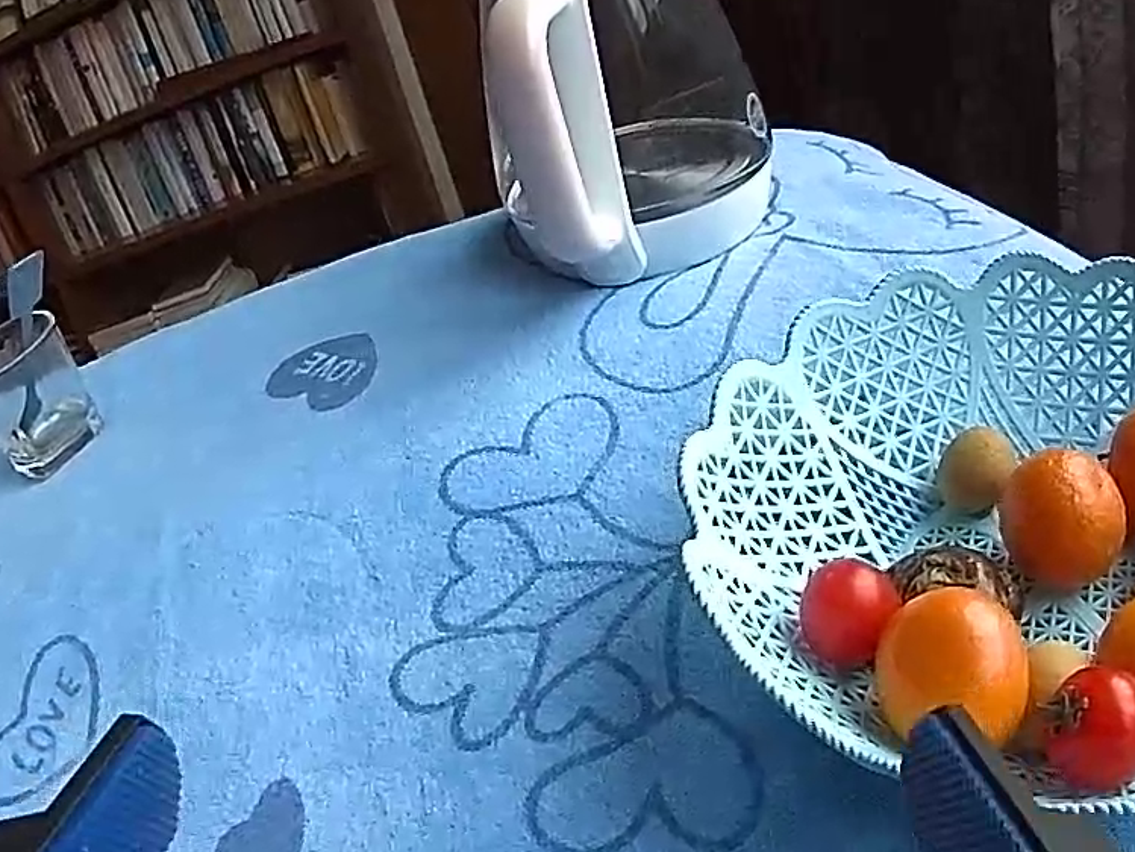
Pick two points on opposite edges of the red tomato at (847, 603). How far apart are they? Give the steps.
Real span ≈ 2.7 cm
Endpoints: (818, 659), (868, 564)
Span in pixels = √((868 - 818)² + (659 - 564)²) = 107 px
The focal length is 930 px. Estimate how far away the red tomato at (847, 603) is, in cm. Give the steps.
Distance = focal length · real span / span in pixels = 930 · 2.7 / 107 = 23.5 cm
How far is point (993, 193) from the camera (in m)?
1.093
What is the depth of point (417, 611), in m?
0.314
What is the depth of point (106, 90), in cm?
165.8
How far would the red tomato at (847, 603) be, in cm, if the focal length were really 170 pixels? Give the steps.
Distance = focal length · real span / span in pixels = 170 · 2.7 / 107 = 4.3 cm
